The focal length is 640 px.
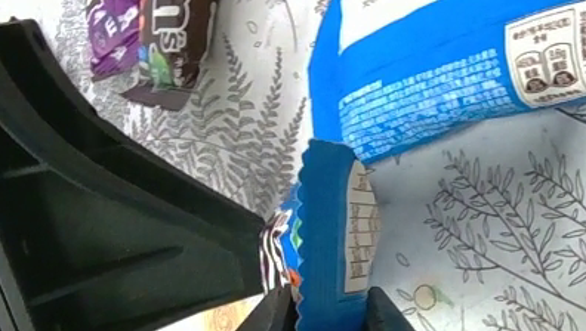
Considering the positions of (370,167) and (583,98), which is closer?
(583,98)

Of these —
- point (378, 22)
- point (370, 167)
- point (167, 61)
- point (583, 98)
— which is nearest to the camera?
point (583, 98)

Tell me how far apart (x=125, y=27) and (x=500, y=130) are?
0.739 feet

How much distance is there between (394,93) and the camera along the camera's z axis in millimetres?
185

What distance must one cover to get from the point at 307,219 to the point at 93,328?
0.124m

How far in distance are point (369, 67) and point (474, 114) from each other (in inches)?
1.60

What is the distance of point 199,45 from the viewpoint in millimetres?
293

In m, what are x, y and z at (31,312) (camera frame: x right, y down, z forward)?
(-0.074, 0.042, 0.184)

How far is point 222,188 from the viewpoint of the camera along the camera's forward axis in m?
0.286

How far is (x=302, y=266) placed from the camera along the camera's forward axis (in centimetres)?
10.9

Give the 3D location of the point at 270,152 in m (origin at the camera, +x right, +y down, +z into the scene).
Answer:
(-0.009, -0.005, 0.262)

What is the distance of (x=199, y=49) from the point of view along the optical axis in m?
0.293

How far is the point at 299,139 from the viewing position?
249mm

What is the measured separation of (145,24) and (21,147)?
0.145 metres

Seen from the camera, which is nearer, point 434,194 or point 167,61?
point 434,194

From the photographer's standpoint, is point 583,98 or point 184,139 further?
point 184,139

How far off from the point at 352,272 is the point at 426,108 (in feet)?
0.245

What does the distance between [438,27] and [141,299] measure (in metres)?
0.126

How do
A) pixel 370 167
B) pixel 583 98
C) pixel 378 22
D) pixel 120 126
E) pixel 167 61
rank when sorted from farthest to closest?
1. pixel 120 126
2. pixel 167 61
3. pixel 370 167
4. pixel 378 22
5. pixel 583 98

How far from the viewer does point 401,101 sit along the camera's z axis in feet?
0.599

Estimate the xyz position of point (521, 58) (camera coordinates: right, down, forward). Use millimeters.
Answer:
(54, -25, 150)

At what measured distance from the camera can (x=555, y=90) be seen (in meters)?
0.147

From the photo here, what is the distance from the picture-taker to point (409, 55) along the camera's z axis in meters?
0.180
